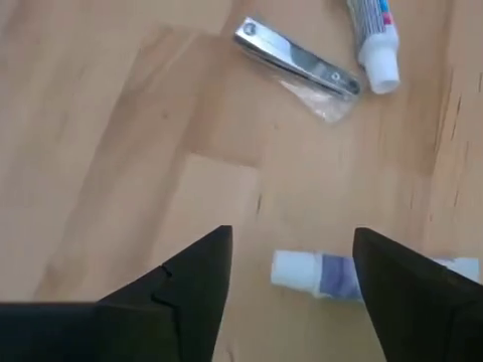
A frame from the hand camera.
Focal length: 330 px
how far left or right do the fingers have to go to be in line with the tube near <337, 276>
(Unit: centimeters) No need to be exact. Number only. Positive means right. 2
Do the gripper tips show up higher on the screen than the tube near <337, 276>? yes
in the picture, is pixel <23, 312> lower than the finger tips yes
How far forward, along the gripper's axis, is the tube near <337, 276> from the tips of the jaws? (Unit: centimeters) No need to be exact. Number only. 2
